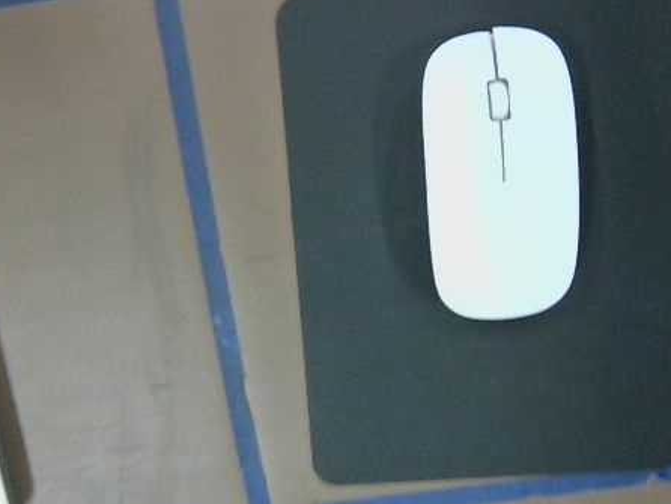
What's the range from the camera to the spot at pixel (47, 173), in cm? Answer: approx. 30.0 centimeters
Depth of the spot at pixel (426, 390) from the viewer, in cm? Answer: approx. 30.2 centimeters
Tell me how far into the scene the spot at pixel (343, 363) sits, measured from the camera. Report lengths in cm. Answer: approx. 30.3 centimeters
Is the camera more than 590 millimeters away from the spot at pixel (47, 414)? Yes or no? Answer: no
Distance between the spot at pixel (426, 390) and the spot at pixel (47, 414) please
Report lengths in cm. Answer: approx. 16.9 centimeters
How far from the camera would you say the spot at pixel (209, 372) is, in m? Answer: approx. 0.308 meters
